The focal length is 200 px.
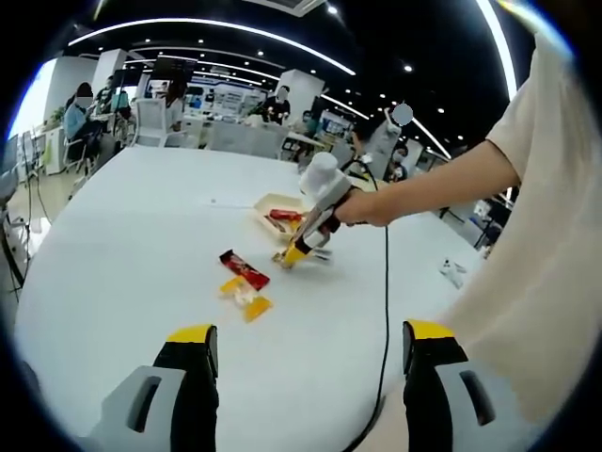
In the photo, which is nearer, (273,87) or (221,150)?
(221,150)

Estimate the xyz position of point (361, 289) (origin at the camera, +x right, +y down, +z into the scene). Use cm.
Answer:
(12.1, 12.4, 41.5)

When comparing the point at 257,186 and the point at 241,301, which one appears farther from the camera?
the point at 257,186

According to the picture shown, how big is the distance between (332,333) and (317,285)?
108 mm

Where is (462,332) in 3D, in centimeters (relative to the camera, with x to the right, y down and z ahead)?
(43.5, 27.9, 37.5)

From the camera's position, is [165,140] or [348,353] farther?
[165,140]

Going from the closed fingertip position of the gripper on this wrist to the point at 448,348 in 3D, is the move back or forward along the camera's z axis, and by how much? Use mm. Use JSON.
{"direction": "back", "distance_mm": 62}

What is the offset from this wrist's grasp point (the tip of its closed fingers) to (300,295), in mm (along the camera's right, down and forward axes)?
(-8, 62, 223)

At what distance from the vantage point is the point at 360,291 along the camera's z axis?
41.0 centimetres

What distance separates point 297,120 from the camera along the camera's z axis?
361.9 centimetres

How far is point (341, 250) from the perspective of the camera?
52.2 centimetres

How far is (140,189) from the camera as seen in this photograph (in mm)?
421

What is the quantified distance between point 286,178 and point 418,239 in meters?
0.673

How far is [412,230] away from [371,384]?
860 mm

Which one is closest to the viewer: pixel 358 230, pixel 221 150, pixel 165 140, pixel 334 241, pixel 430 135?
pixel 334 241

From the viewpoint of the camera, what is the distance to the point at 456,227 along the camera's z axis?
4261mm

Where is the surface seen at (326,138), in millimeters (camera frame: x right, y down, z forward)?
(517, -2354, 4619)

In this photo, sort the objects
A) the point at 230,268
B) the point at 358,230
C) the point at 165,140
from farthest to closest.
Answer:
the point at 165,140 > the point at 358,230 > the point at 230,268

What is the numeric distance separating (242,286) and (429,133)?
631.9 cm

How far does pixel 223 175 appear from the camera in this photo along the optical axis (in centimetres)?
68.0

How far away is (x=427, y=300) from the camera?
0.456 meters

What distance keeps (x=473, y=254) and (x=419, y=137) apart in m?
5.120

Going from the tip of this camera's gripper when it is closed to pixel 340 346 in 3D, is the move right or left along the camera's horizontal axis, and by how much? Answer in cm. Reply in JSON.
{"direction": "right", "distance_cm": 5.6}

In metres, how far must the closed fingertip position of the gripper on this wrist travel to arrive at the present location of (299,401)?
0.173

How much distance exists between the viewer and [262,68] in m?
4.339

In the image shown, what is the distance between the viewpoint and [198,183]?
0.568 metres

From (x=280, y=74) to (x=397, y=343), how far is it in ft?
21.739
